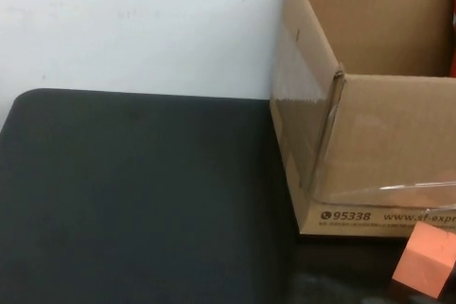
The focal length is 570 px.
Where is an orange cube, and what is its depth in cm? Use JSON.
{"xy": [429, 258], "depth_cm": 41.8}
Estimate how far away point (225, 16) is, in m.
0.580
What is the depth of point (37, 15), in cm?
58.0
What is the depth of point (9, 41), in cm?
59.9
